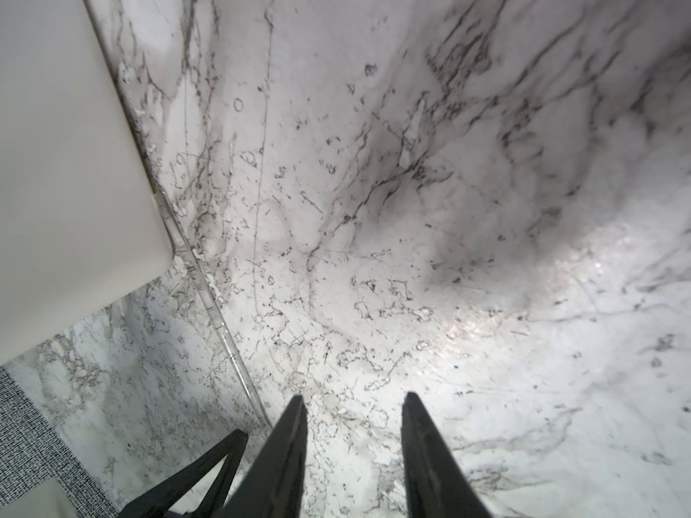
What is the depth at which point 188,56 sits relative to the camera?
0.443 ft

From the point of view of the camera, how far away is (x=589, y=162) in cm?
8.7

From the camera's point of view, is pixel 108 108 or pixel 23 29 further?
pixel 108 108

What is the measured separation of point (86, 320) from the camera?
11.67 inches

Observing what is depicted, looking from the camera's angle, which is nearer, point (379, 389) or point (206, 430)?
point (379, 389)

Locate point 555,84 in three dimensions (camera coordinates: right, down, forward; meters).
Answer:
(0.062, -0.049, 0.084)

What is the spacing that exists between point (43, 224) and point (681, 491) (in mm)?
281

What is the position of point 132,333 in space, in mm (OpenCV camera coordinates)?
(-188, 61, 261)

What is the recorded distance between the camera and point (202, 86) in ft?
0.45

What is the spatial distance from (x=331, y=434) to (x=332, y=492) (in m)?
0.06

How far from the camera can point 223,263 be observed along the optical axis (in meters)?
0.18

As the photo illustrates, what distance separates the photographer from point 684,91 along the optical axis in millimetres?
73

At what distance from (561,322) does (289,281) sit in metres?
0.12

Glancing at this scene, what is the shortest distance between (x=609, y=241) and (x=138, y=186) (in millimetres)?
226

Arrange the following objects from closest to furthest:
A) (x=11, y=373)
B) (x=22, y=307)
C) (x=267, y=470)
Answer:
(x=267, y=470) → (x=22, y=307) → (x=11, y=373)

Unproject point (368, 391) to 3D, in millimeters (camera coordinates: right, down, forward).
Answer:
(12, 67, 161)

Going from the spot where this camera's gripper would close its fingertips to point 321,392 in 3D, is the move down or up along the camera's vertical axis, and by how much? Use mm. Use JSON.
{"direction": "down", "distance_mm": 28}

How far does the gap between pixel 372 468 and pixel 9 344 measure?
18.9 cm

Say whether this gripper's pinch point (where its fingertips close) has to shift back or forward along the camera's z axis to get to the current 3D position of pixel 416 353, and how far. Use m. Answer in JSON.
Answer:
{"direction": "forward", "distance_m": 0.042}

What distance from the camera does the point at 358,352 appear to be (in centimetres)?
15.4

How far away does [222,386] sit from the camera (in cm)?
22.6

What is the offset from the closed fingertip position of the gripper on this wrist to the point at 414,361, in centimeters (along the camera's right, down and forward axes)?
(3.3, -0.1, 4.5)

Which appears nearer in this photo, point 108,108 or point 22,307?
point 22,307

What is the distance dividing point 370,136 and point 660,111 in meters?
0.08

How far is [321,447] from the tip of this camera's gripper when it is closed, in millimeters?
125

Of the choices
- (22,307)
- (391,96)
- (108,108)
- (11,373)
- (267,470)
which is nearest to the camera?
(267,470)

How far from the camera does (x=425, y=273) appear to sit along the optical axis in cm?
12.3
